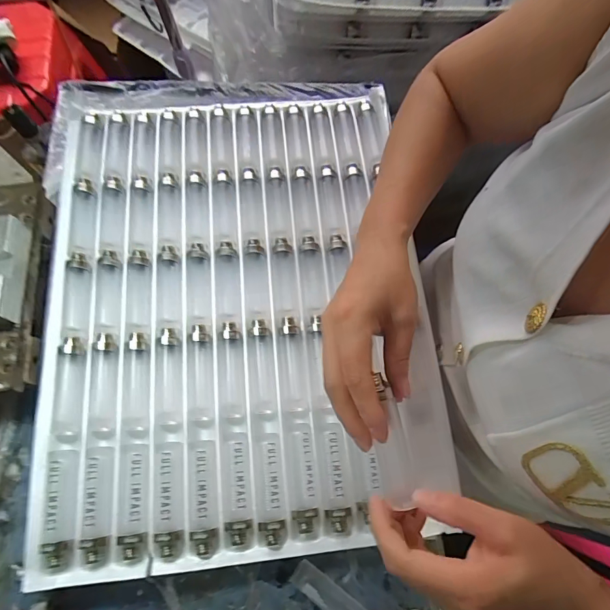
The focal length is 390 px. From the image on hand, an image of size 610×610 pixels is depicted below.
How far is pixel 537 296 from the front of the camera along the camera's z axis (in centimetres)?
23.2

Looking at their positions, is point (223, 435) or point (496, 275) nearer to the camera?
point (496, 275)

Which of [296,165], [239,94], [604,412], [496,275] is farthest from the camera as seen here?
[239,94]

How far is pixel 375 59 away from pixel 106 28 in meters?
0.841

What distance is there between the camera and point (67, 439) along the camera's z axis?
32.9cm

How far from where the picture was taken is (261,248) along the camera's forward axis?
1.272ft

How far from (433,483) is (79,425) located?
30.4 centimetres

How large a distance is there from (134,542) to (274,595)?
0.121m

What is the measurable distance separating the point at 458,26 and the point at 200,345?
0.525 m

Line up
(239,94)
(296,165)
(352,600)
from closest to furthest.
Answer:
(352,600), (296,165), (239,94)

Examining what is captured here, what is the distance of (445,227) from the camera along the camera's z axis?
1.510ft

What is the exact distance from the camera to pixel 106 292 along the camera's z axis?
14.50 inches

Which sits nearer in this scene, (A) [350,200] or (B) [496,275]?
(B) [496,275]

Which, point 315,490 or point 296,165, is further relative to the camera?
point 296,165

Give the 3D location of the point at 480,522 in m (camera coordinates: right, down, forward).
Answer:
(0.101, 0.125, 0.207)

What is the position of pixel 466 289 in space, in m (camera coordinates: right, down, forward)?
(0.123, -0.010, 0.294)

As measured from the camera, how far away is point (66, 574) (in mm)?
281

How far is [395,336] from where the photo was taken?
24.9 cm

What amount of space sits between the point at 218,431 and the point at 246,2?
1.788ft

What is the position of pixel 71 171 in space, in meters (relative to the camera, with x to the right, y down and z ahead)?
(-0.231, -0.129, 0.413)

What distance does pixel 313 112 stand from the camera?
45.5 centimetres

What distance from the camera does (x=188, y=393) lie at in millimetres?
330
